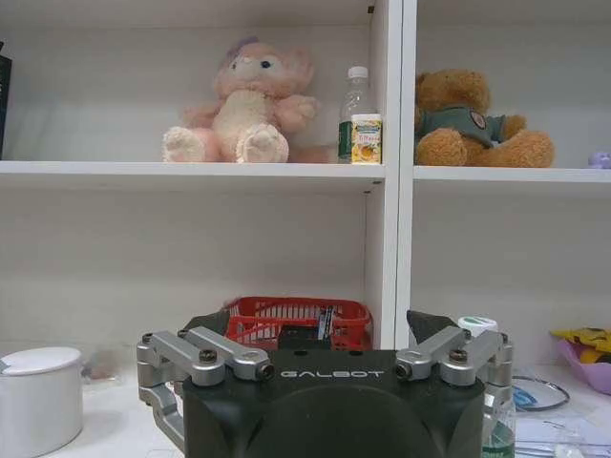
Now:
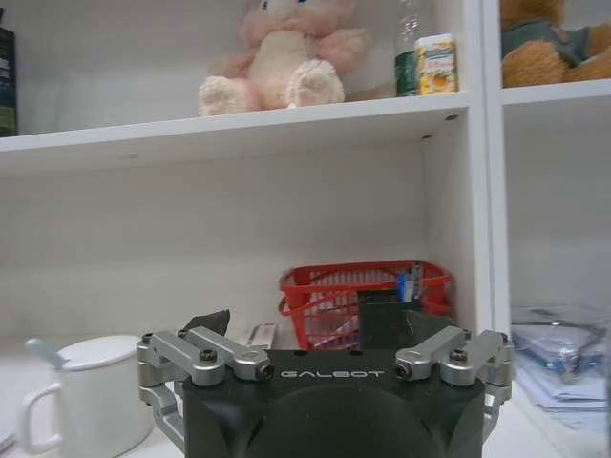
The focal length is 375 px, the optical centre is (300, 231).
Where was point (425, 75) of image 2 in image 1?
[355, 146]
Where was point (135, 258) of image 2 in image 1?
[97, 274]
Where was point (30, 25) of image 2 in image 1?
[27, 55]
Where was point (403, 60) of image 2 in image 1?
[345, 127]
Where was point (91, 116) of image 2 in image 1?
[72, 141]
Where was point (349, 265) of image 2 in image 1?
[292, 299]
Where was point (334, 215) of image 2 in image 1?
[283, 252]
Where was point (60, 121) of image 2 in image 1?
[43, 142]
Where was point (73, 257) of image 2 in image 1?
[39, 267]
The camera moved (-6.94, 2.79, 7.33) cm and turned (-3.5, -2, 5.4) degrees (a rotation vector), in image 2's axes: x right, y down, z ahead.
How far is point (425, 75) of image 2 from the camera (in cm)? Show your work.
Same point in image 1: (355, 146)
Lens distortion: small
With the camera's turn undone = (355, 146) rotated by (3.5, 2, -5.4) degrees = (360, 115)
Parallax in x = 360 − 425 = -65 px
Pixels from centre = 360 − 300 = 60 px
Depth = (focal length × move right − pixels from centre × move ahead) ÷ parallax = (375 × (-6.94) − 60 × 7.33) ÷ (-65) = (-2602.5 − 439.8) ÷ (-65) = -3042.3 ÷ (-65) = 46.8 cm
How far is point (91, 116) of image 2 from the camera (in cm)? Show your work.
Same point in image 1: (72, 141)
Lens distortion: small
With the camera's turn undone = (72, 141) rotated by (3.5, 2, -5.4) degrees = (78, 140)
Parallax in y = 140 − 116 = 24 px
Pixels from centre = 140 − 231 = -91 px
Depth = (focal length × move down − pixels from centre × move ahead) ÷ parallax = (375 × 2.79 − (-91) × 7.33) ÷ 24 = (1046.25 − (-667.03)) ÷ 24 = 1713.28 ÷ 24 = 71.4 cm
